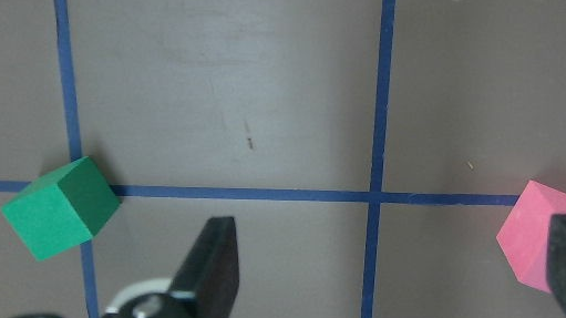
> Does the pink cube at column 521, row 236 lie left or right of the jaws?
right
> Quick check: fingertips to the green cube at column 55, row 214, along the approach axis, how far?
around 19.1cm
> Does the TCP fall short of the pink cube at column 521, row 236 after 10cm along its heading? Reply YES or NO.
YES
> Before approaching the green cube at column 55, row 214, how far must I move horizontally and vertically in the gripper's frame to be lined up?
left by 22.8cm, then down by 8.4cm
